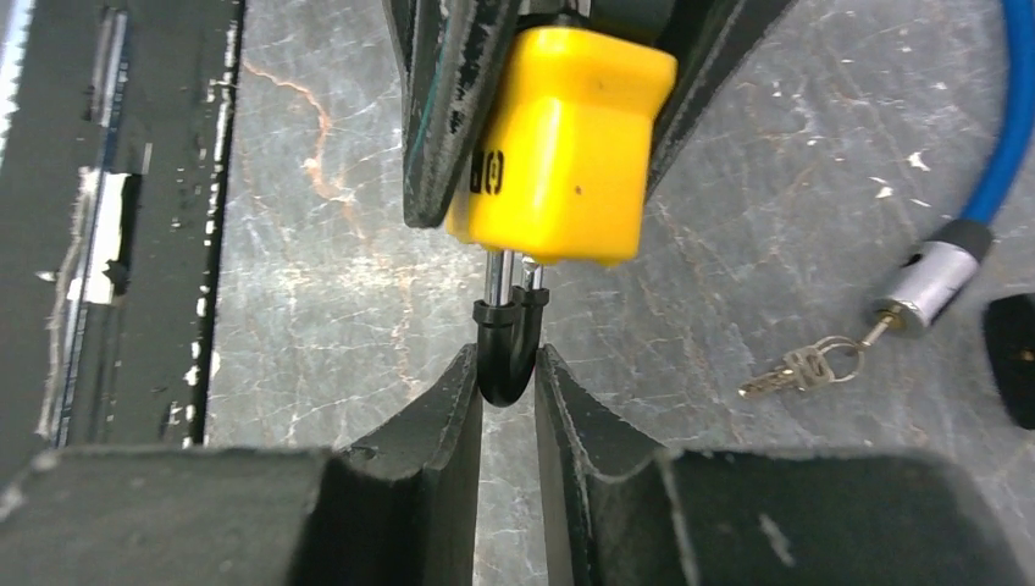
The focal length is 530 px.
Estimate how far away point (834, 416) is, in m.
0.234
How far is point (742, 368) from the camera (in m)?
0.240
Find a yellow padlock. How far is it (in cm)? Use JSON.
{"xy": [551, 202], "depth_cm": 8.1}
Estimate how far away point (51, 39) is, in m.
0.289
